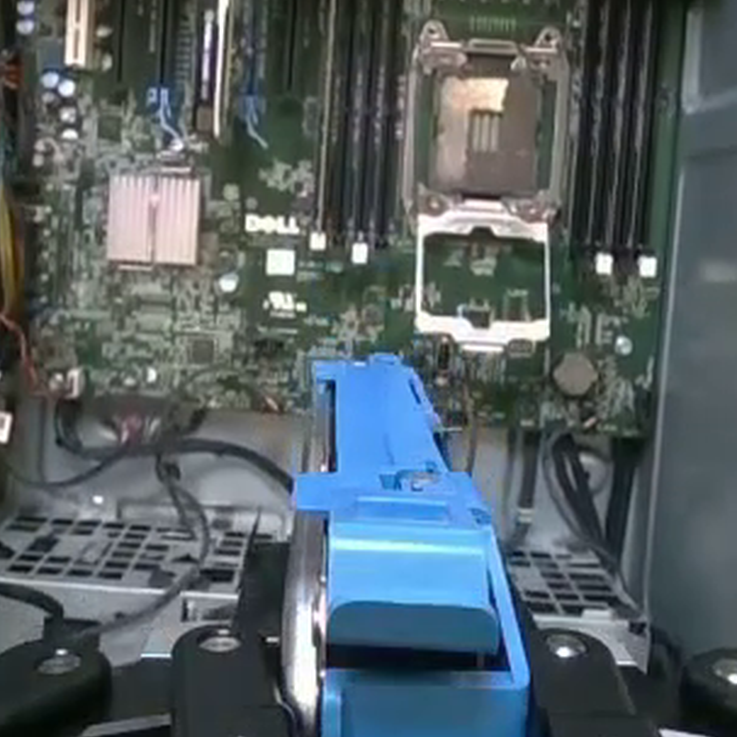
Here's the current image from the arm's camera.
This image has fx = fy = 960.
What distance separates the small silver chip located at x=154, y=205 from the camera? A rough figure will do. It's 46 cm away.
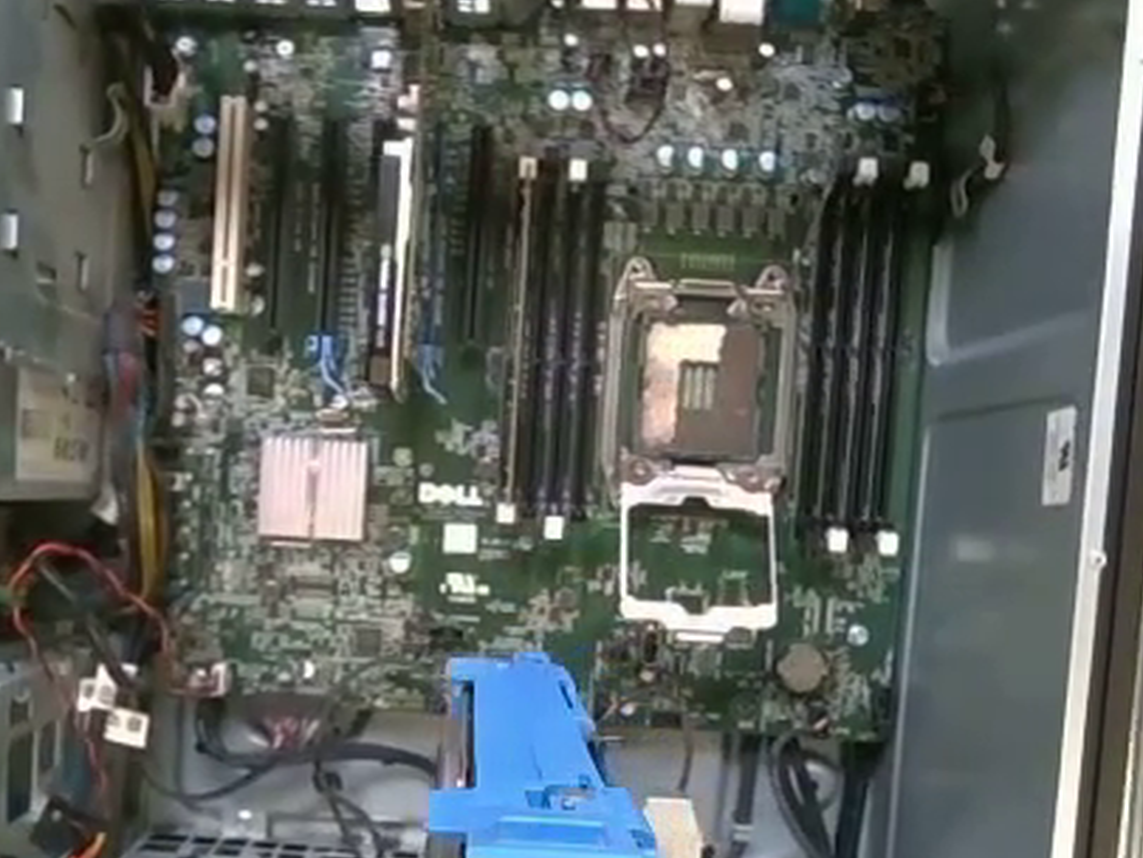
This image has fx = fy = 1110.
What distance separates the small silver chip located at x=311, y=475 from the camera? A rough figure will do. It's 46 cm away.
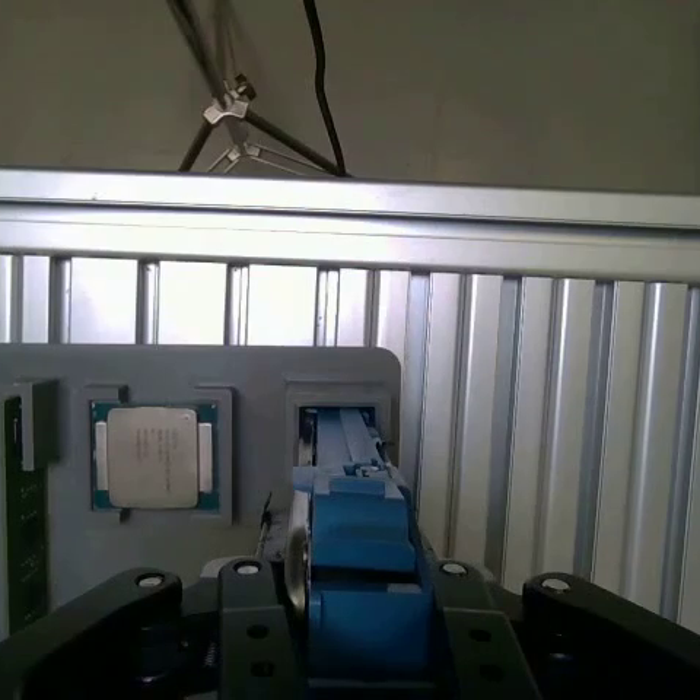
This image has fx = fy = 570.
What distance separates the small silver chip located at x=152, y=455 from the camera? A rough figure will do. It's 23 cm away.
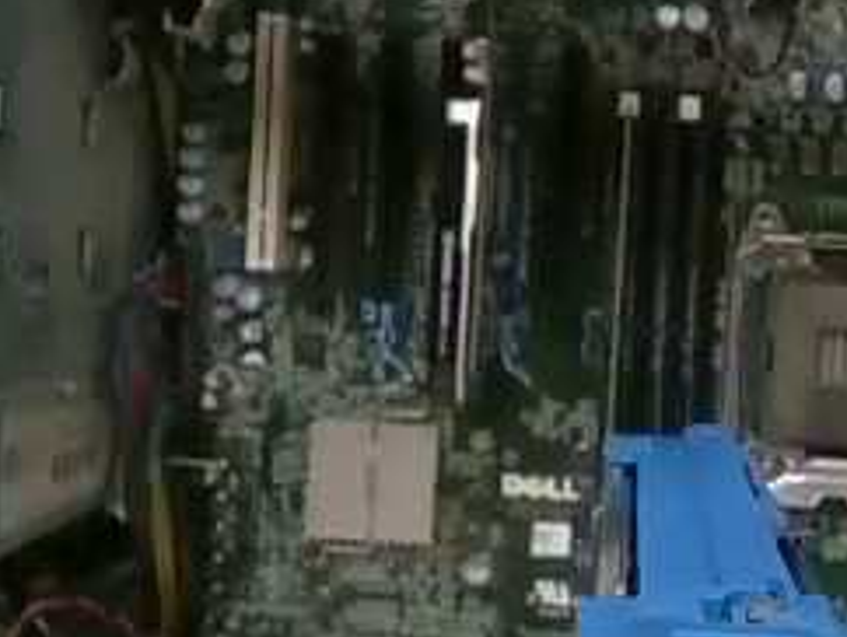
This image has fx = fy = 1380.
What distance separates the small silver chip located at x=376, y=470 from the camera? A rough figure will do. It's 48 cm away.
